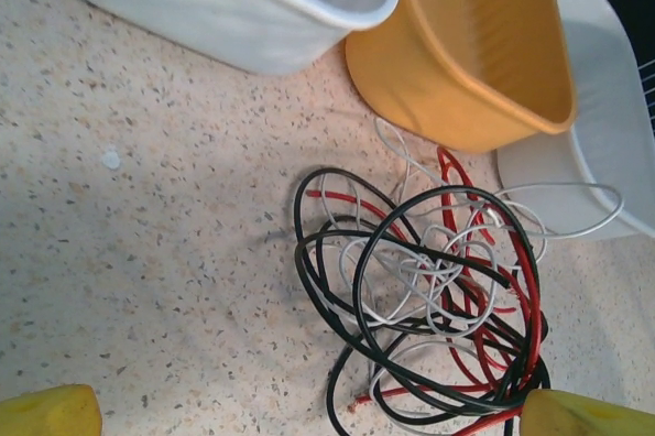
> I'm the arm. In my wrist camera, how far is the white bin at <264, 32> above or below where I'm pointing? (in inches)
up: 2.9
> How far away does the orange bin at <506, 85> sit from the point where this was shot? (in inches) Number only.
12.4
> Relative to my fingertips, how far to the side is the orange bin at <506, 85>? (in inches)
right: 5.7
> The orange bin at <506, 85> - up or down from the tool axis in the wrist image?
up
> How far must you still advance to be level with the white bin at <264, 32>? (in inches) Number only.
5.4
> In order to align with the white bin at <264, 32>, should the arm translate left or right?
left
